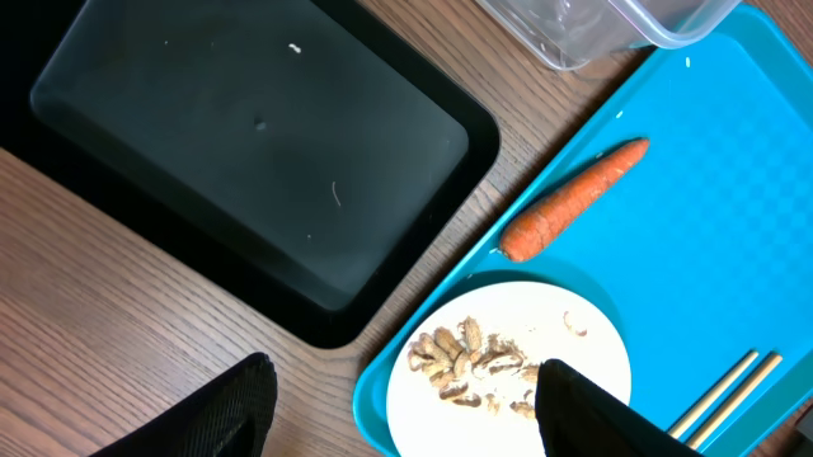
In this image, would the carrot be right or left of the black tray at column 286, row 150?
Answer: Right.
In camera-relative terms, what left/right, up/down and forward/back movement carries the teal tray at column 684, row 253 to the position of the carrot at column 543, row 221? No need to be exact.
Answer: 125 mm left, then 24 mm up, then 43 mm back.
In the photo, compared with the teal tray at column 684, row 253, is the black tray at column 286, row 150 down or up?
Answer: Up.
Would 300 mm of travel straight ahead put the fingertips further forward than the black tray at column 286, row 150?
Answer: Yep.
